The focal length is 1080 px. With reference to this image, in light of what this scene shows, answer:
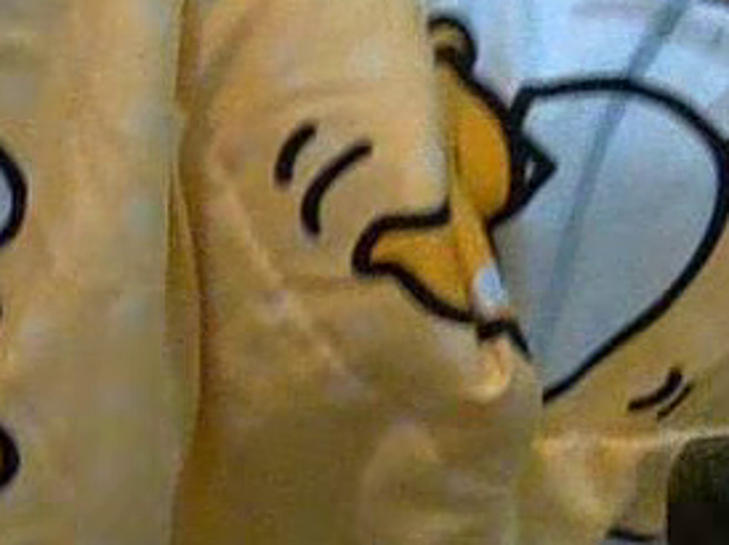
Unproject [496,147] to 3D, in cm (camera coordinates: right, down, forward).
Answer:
(3.9, -3.8, 34.4)

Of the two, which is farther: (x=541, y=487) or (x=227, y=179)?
(x=541, y=487)

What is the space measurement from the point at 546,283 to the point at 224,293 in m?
0.113

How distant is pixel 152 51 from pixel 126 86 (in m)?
0.011

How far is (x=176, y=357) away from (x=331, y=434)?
2.30 inches

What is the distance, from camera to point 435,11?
1.120ft

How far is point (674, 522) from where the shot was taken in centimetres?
10.8

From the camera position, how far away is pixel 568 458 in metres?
0.401

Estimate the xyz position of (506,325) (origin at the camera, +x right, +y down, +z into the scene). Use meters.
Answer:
(0.039, 0.015, 0.314)

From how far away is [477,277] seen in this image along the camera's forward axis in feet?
1.009

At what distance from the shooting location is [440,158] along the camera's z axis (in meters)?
0.298

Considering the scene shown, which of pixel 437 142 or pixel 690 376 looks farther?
pixel 690 376

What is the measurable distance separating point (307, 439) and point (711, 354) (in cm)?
14.8

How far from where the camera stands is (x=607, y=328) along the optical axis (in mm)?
380

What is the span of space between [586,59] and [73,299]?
17.3 centimetres

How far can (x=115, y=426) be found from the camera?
304 mm

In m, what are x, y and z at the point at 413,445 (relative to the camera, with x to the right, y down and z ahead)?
(0.015, 0.054, 0.339)

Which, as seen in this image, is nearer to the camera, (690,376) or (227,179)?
(227,179)

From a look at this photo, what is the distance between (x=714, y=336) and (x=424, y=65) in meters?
0.156

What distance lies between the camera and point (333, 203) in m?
0.300

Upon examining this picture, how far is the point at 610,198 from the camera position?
357 mm
